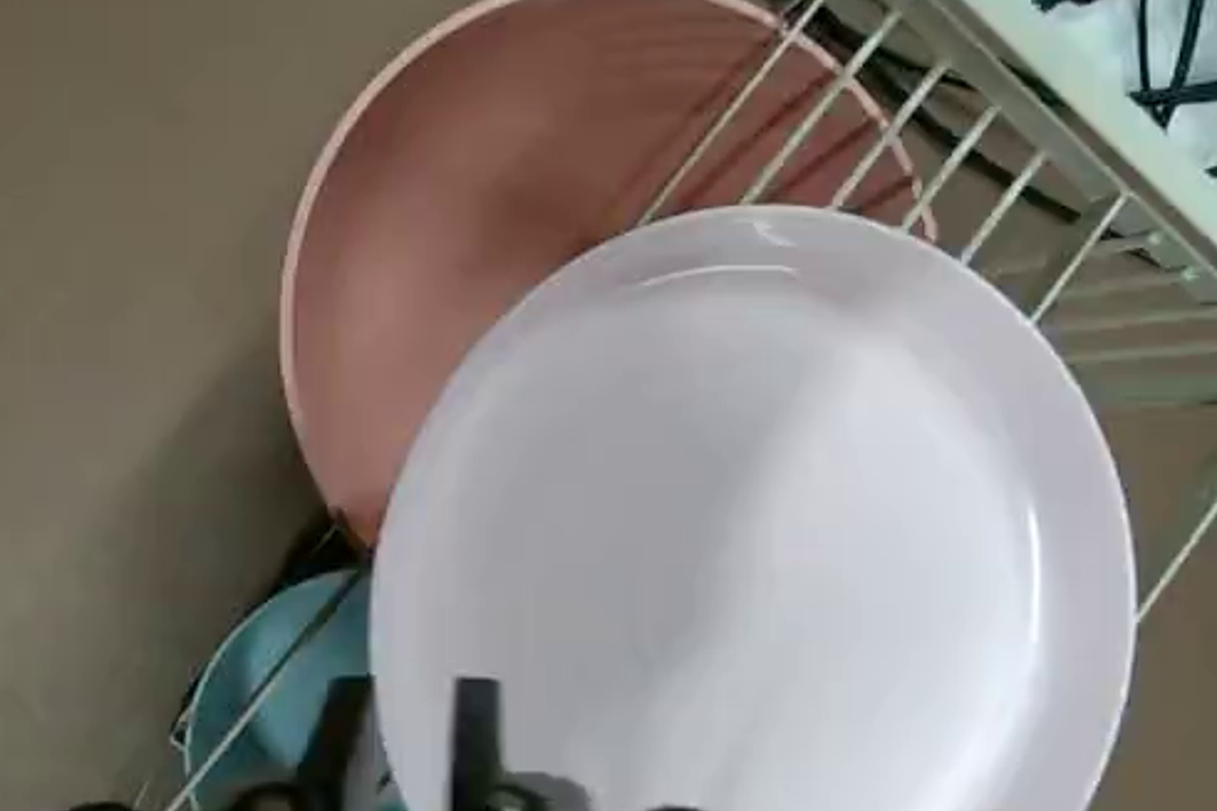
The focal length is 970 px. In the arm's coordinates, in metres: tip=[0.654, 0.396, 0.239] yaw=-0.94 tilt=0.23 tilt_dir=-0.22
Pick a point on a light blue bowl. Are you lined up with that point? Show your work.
Light blue bowl: at (271, 745)
Spot straight below the gripper: (419, 729)
Error right in the image ≈ -0.030 m
Error up in the image ≈ -0.053 m
Image right, in the arm's axes = (cos(yaw), sin(yaw)) = (cos(-0.94), sin(-0.94)) = (0.590, -0.808)
Image up, in the arm's axes = (-sin(yaw), cos(yaw)) = (0.808, 0.590)
Move = error right * image right + error up * image up = -0.030 * (0.590, -0.808) + (-0.053) * (0.808, 0.590) = (-0.061, -0.007) m
Goal = tip + move = (0.654, 0.396) + (-0.061, -0.007) = (0.593, 0.389) m
Length of the move = sqrt((-0.061)^2 + (-0.007)^2) = 0.061 m
Lined up (within 0.02 m)? 0.061 >= 0.02, so no
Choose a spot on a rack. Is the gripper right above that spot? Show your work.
Rack: at (1114, 241)
Spot straight below the gripper: (419, 729)
Error right in the image ≈ 0.203 m
Error up in the image ≈ 0.104 m
Image right, in the arm's axes = (cos(yaw), sin(yaw)) = (cos(-0.94), sin(-0.94)) = (0.590, -0.808)
Image up, in the arm's axes = (-sin(yaw), cos(yaw)) = (0.808, 0.590)
Move = error right * image right + error up * image up = 0.203 * (0.590, -0.808) + 0.104 * (0.808, 0.590) = (0.204, -0.103) m
Goal = tip + move = (0.654, 0.396) + (0.204, -0.103) = (0.858, 0.293) m
Length of the move = sqrt(0.204^2 + (-0.103)^2) = 0.229 m
Lined up (within 0.02 m)? 0.229 >= 0.02, so no
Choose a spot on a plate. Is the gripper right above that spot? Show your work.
Plate: at (767, 509)
Spot straight below the gripper: (419, 729)
Error right in the image ≈ 0.065 m
Error up in the image ≈ 0.034 m
Image right, in the arm's axes = (cos(yaw), sin(yaw)) = (cos(-0.94), sin(-0.94)) = (0.590, -0.808)
Image up, in the arm's axes = (-sin(yaw), cos(yaw)) = (0.808, 0.590)
Move = error right * image right + error up * image up = 0.065 * (0.590, -0.808) + 0.034 * (0.808, 0.590) = (0.066, -0.032) m
Goal = tip + move = (0.654, 0.396) + (0.066, -0.032) = (0.720, 0.364) m
Length of the move = sqrt(0.066^2 + (-0.032)^2) = 0.073 m
Lined up (within 0.02 m)? 0.073 >= 0.02, so no
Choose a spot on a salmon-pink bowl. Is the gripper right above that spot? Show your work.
Salmon-pink bowl: at (529, 125)
Spot straight below the gripper: (419, 729)
Error right in the image ≈ 0.056 m
Error up in the image ≈ 0.156 m
Image right, in the arm's axes = (cos(yaw), sin(yaw)) = (cos(-0.94), sin(-0.94)) = (0.590, -0.808)
Image up, in the arm's axes = (-sin(yaw), cos(yaw)) = (0.808, 0.590)
Move = error right * image right + error up * image up = 0.056 * (0.590, -0.808) + 0.156 * (0.808, 0.590) = (0.159, 0.047) m
Goal = tip + move = (0.654, 0.396) + (0.159, 0.047) = (0.813, 0.443) m
Length of the move = sqrt(0.159^2 + 0.047^2) = 0.166 m
Lined up (within 0.02 m)? 0.166 >= 0.02, so no
